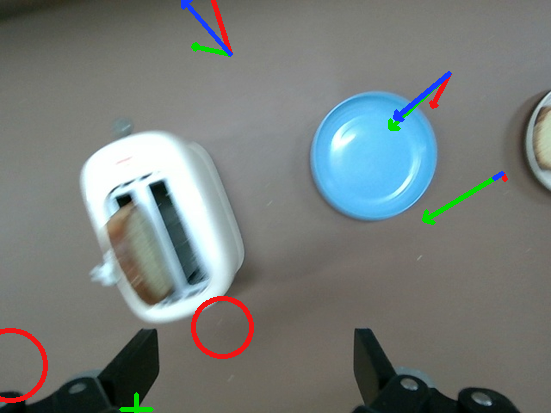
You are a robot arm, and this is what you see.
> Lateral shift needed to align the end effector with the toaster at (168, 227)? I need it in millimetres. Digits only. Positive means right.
-120
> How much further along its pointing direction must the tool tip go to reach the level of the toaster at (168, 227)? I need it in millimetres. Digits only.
233
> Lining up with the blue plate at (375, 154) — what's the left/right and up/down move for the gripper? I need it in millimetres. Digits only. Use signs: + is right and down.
167, -119
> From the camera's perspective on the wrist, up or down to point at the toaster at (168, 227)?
up
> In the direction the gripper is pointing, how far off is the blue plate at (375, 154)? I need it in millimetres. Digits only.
387
